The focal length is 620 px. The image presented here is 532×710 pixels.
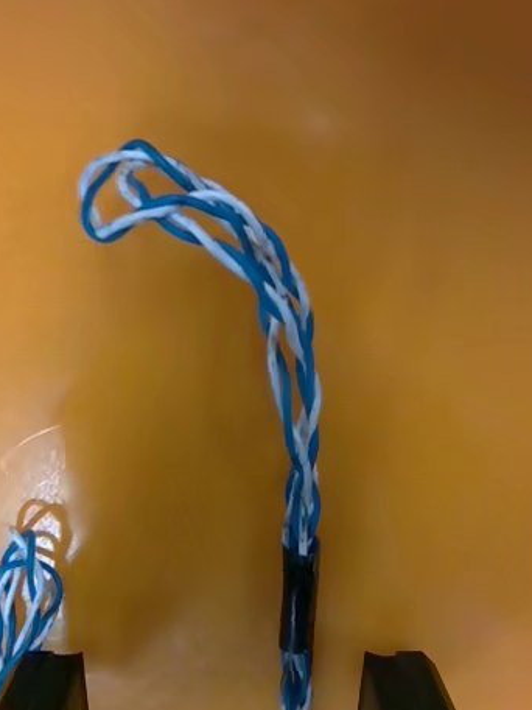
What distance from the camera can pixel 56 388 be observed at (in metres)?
0.09

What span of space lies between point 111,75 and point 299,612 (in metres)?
0.09

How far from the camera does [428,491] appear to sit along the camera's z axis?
3.81 inches

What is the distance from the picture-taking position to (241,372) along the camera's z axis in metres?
0.09

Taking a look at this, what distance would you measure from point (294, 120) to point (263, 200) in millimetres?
11

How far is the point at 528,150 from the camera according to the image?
0.08 meters

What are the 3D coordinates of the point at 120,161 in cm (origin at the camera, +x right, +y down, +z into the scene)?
(-2.0, -2.6, 8.3)

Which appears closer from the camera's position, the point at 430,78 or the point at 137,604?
the point at 430,78

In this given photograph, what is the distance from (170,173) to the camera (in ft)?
0.27

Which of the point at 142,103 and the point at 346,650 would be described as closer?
the point at 142,103

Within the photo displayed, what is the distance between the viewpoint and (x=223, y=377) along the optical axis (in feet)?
0.30

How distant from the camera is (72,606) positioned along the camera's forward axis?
104mm

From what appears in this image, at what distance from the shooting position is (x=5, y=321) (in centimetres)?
9.0

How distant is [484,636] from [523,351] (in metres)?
0.05

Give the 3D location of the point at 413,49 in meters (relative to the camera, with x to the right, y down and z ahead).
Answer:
(0.018, -0.038, 0.079)

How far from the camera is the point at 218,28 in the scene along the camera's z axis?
78 mm

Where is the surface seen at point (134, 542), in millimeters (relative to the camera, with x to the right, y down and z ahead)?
(-22, 31, 100)

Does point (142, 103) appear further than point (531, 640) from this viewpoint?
No

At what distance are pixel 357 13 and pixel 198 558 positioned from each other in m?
0.08

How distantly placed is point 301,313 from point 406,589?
0.165 ft

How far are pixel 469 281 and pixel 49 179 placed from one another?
60mm
